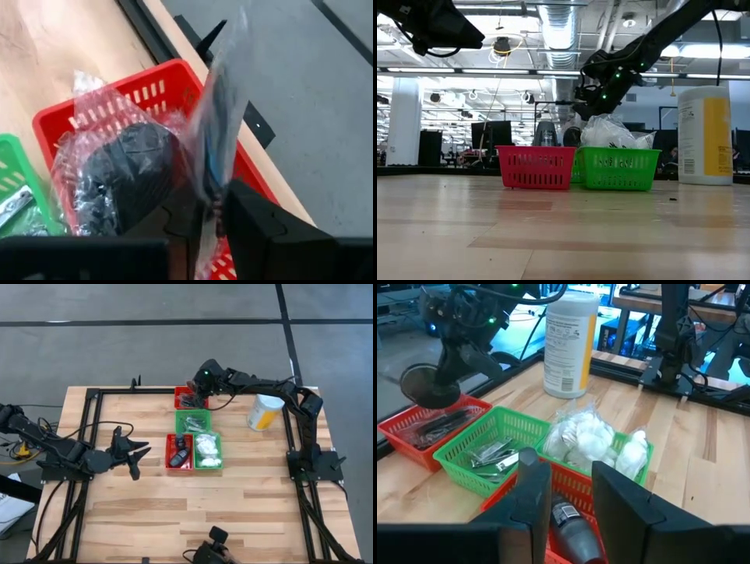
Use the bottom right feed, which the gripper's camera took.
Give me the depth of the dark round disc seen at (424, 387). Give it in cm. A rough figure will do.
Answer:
38 cm
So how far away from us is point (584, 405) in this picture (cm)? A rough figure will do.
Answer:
58 cm
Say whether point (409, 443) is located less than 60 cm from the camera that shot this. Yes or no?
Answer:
Yes
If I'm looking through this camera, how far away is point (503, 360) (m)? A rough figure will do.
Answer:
0.68 m
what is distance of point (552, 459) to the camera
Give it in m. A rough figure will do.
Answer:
0.35 m
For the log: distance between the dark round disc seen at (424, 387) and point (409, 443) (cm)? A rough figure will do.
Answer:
9 cm
